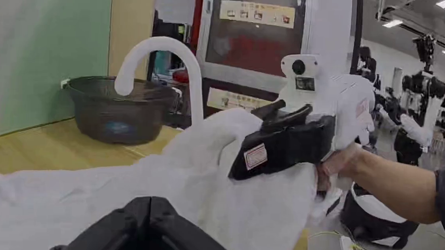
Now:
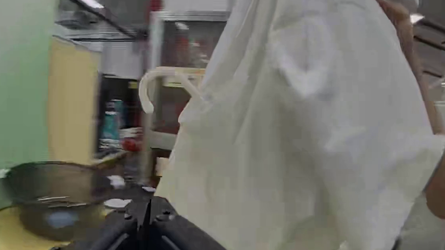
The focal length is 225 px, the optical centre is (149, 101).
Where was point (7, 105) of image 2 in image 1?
[75, 20]
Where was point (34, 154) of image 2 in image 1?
[96, 68]
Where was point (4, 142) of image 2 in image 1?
[70, 54]
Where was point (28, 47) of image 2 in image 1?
out of view
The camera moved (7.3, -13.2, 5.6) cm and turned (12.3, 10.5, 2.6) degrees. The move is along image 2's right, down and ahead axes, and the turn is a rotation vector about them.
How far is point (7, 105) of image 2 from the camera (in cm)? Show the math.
Same point in image 1: (75, 20)
Lens distortion: too large to triangulate
Depth by eye ≈ 67.1 cm
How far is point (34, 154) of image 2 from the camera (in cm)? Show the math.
Same point in image 1: (96, 68)
Lens distortion: too large to triangulate
Depth by eye ≈ 78.3 cm
